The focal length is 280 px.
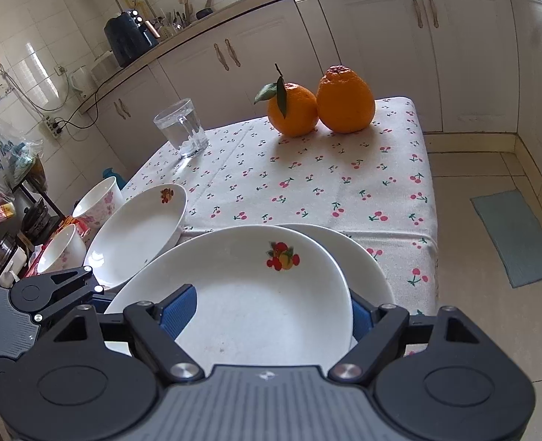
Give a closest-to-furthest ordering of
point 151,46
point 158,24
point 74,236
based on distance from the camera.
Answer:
point 74,236
point 151,46
point 158,24

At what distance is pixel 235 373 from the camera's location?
0.055m

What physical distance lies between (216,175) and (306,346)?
317mm

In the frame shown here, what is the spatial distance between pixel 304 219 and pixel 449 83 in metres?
0.996

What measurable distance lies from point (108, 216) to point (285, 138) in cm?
32.6

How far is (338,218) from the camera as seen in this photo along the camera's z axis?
0.822 feet

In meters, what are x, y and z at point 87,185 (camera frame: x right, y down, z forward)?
(-1.260, -0.251, 1.585)

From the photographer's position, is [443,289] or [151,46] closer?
[443,289]

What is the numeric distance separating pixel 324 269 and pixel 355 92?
0.262m

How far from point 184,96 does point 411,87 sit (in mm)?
1063

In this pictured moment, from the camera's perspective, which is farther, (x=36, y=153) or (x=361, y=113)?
(x=36, y=153)

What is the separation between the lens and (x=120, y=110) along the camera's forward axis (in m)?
1.449

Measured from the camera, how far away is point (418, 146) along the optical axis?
0.284 metres

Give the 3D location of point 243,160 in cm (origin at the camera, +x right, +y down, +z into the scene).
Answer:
(-4.0, -8.9, 40.2)

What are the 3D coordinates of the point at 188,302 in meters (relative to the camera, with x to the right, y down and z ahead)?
(-0.038, 0.038, 0.121)

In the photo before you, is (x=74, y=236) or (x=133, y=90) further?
(x=133, y=90)

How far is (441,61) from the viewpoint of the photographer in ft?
2.474

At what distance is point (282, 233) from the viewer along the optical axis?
0.546ft

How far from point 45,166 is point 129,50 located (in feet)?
2.992

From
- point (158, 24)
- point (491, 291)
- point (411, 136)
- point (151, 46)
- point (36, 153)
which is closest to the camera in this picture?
point (411, 136)

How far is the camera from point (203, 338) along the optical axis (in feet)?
0.514

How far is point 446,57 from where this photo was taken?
73.1 centimetres

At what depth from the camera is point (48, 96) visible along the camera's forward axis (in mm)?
1246
